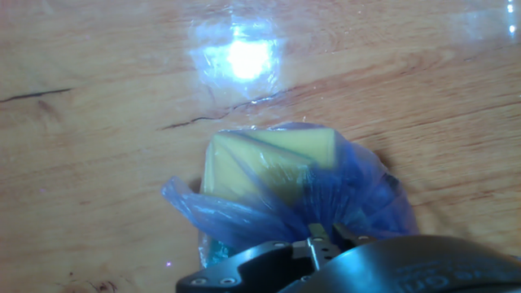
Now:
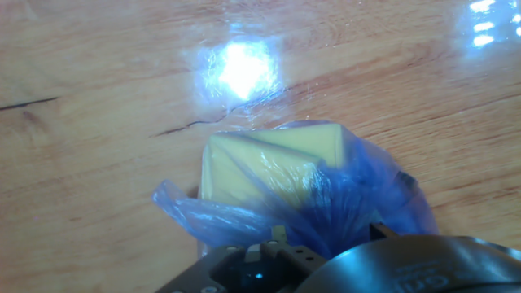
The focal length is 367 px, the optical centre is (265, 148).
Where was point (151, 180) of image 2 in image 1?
[156, 169]
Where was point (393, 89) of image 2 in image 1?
[385, 96]
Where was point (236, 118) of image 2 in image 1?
[238, 116]
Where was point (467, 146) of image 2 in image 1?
[450, 151]
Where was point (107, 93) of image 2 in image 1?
[117, 87]
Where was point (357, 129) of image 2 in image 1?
[349, 131]
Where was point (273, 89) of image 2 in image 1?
[274, 91]
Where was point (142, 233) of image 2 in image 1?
[146, 218]
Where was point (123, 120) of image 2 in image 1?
[132, 113]
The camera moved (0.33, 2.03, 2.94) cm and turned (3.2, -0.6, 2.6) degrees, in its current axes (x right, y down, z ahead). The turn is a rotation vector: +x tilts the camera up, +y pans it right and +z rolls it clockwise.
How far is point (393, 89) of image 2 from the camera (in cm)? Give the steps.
In image 1: (385, 96)
Lens distortion: small
Without the rotation = (385, 96) rotated by (-3.2, 0.6, -2.6) degrees = (386, 111)
Disparity in y = 111 − 89 = 22 px
Pixels from centre = 111 − 148 = -37 px
Depth = (focal length × move down − pixels from centre × move ahead) / disparity = (367 × 2.03 − (-37) × 2.94) / 22 = (745.01 − (-108.78)) / 22 = 853.79 / 22 = 38.8 cm
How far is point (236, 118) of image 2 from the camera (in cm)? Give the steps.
In image 1: (238, 116)
Lens distortion: small
Without the rotation = (238, 116) rotated by (-3.2, 0.6, -2.6) degrees = (241, 138)
Disparity in y = 138 − 118 = 20 px
Pixels from centre = 138 − 148 = -10 px
Depth = (focal length × move down − pixels from centre × move ahead) / disparity = (367 × 2.03 − (-10) × 2.94) / 20 = (745.01 − (-29.4)) / 20 = 774.41 / 20 = 38.7 cm
